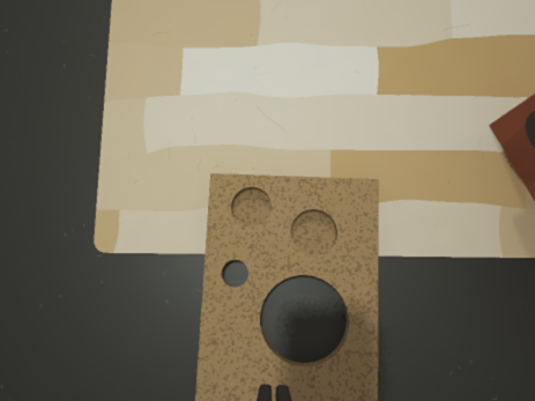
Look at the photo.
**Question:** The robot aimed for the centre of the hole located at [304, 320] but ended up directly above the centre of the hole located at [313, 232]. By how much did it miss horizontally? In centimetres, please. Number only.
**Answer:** 5

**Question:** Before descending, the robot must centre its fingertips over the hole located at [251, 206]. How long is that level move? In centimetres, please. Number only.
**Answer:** 7

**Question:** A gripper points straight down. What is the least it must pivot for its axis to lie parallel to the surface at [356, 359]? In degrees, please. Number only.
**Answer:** 90

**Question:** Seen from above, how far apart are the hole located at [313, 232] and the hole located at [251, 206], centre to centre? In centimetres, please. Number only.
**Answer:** 4

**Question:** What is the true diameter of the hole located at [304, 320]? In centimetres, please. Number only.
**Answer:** 5

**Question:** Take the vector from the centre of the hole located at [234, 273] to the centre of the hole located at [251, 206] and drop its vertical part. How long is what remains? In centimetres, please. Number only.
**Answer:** 4

